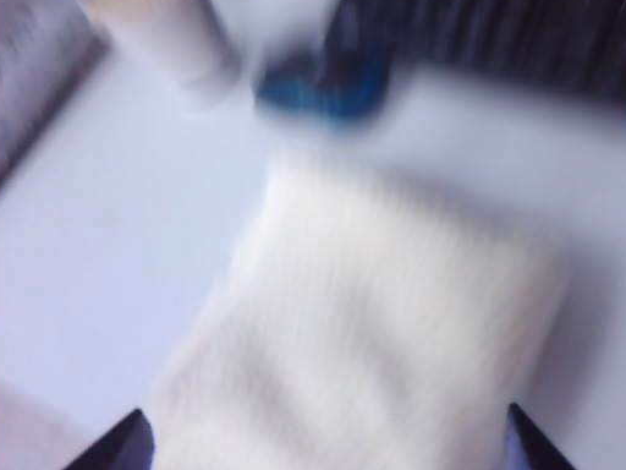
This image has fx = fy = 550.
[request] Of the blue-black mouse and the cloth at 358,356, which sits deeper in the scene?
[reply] The blue-black mouse
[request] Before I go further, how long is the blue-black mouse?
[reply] Approx. 9 cm
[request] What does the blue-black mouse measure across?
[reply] Approx. 4 cm
